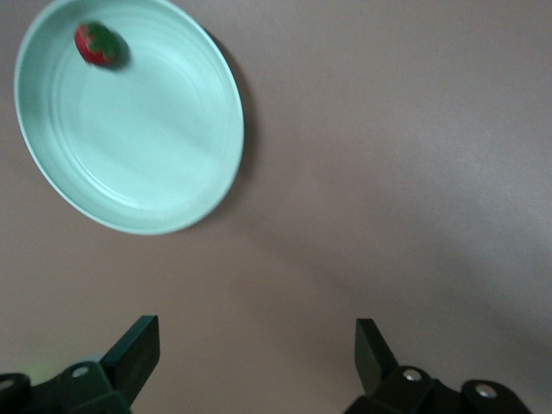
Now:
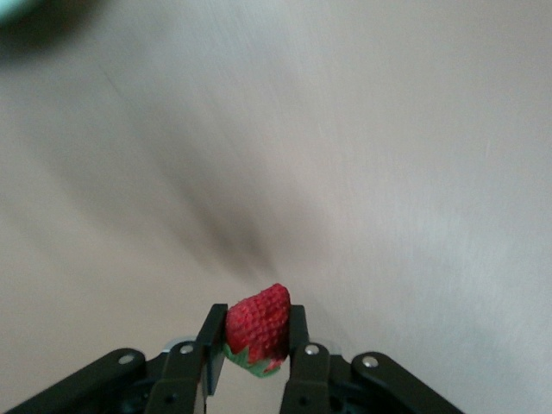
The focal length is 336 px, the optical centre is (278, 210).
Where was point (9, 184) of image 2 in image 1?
[214, 286]
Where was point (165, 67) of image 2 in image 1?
[296, 202]
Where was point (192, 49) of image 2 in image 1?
[311, 188]
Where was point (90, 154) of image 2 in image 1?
[261, 259]
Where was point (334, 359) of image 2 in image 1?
on the gripper
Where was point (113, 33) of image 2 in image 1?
[259, 191]
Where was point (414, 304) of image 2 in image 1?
[479, 292]
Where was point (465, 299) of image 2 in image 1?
[510, 283]
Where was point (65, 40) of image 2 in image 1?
[231, 202]
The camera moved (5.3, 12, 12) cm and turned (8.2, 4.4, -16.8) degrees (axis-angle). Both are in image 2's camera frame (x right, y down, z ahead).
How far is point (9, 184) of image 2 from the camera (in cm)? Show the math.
In image 1: (214, 286)
Lens distortion: small
Without the rotation = (214, 286) rotated by (-8.2, -4.4, 16.8) degrees = (156, 313)
Shift in x = 156 - 9 = 147 px
Pixels from centre = 156 - 278 = -122 px
Depth = (focal length * move right - pixels from centre * move ahead) / shift = (336 * 5.3 - (-122) * 12) / 147 = (1780.8 - (-1464)) / 147 = 3244.8 / 147 = 22.1 cm
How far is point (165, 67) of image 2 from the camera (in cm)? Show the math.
In image 1: (296, 202)
Lens distortion: small
Without the rotation = (296, 202) rotated by (-8.2, -4.4, 16.8) degrees = (265, 251)
Shift in y = 251 - 67 = 184 px
Pixels from centre = 251 - 210 = 41 px
Depth = (focal length * move down - pixels from centre * move ahead) / shift = (336 * 12 - 41 * 12) / 184 = (4032 - 492) / 184 = 3540 / 184 = 19.2 cm
